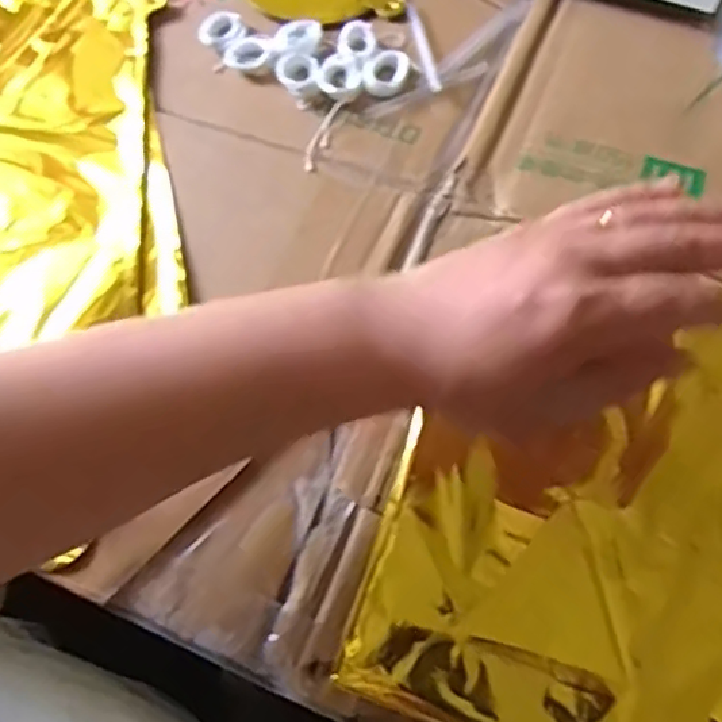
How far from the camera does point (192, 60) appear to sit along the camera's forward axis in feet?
1.594

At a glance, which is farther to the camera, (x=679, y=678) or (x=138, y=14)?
(x=138, y=14)

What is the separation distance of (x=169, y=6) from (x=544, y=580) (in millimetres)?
423

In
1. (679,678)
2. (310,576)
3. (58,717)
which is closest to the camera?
(679,678)

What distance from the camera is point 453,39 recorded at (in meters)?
0.475

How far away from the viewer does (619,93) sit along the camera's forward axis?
0.440m

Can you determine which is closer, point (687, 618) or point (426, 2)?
point (687, 618)

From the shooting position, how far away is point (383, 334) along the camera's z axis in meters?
0.280

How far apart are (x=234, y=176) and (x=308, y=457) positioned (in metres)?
0.172

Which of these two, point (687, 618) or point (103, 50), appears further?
point (103, 50)

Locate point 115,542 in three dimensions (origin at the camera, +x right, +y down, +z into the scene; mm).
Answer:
(-108, 80, 361)

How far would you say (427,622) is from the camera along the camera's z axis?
1.083 feet

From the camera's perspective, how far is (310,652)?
1.111 feet

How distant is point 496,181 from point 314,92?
0.122 m

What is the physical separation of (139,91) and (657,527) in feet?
1.228

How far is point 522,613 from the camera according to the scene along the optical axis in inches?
12.90

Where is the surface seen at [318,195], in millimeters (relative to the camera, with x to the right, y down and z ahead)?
(-23, -91, 432)

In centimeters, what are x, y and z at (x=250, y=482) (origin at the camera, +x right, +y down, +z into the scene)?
(-5.0, 5.5, 37.0)

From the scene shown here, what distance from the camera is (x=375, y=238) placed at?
16.40 inches

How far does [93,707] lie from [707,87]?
505 mm

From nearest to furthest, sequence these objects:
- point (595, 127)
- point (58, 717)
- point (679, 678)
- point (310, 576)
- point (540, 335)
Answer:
point (540, 335)
point (679, 678)
point (310, 576)
point (595, 127)
point (58, 717)

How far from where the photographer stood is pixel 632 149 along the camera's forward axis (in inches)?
16.63

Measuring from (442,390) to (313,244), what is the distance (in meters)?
0.165
